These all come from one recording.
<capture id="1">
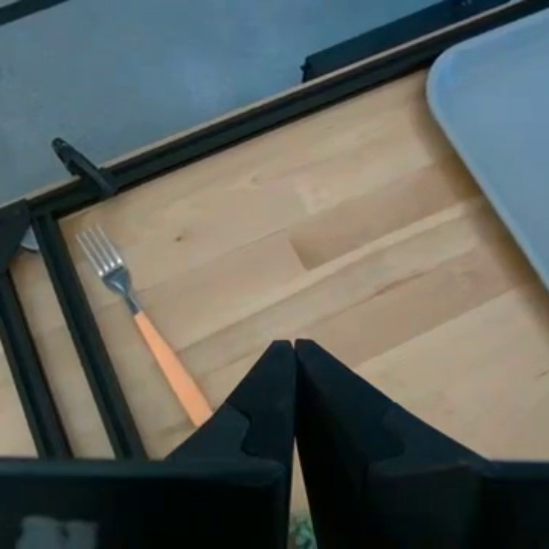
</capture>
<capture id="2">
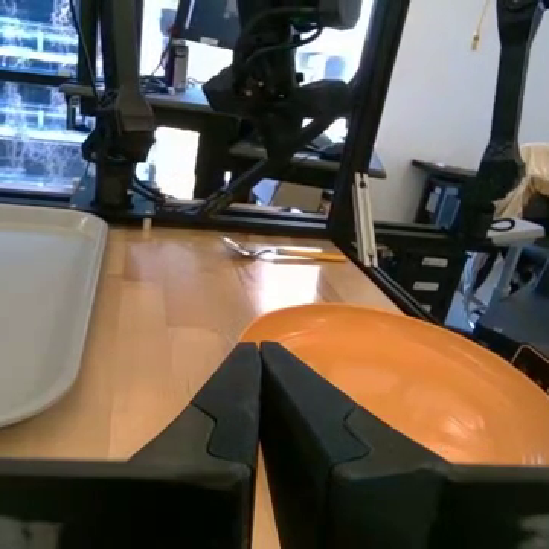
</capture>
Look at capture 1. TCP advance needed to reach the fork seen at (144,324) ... 29.3cm.
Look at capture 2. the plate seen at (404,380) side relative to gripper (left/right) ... Right.
